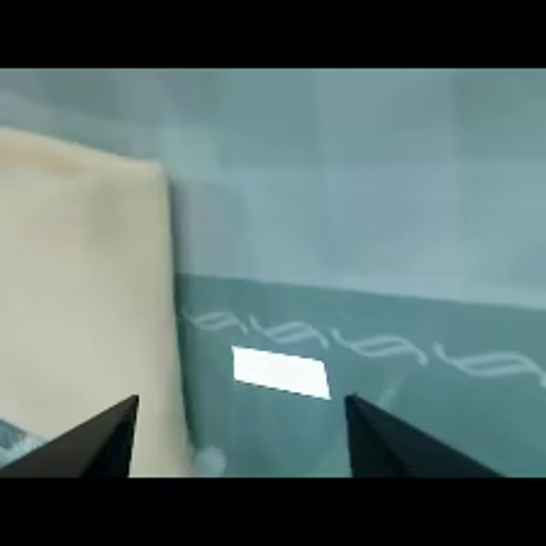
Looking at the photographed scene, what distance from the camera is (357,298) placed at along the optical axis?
0.19 m

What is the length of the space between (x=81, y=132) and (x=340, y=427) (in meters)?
0.16

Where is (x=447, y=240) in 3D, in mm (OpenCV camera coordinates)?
(62, -19, 166)

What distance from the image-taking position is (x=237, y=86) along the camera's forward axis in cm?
17.7

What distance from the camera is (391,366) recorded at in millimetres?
199

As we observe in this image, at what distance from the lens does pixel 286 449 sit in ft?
0.83

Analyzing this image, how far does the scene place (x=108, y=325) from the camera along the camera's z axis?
262mm

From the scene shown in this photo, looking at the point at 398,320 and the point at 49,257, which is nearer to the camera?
the point at 398,320

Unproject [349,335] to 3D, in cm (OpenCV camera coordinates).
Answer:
(4.1, 1.2, 20.2)

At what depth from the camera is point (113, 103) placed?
20.7 centimetres

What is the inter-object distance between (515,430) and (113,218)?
0.17 m

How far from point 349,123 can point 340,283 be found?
0.180 ft

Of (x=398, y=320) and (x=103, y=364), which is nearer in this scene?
(x=398, y=320)

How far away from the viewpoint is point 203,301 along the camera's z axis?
235 mm

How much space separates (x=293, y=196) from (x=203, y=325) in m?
0.08

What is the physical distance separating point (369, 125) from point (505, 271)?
0.06m

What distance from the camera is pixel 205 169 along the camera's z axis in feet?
0.66

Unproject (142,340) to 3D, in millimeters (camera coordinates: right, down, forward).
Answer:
(-43, 17, 257)

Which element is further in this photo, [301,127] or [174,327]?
[174,327]

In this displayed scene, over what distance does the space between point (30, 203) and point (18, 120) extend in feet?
0.12

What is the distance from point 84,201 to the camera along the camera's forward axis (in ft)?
0.78
